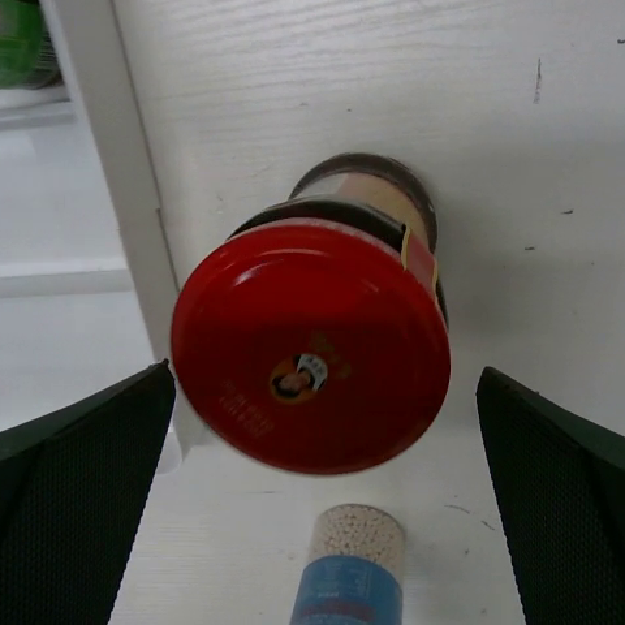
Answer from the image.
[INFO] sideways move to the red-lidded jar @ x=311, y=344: Left: 1 mm
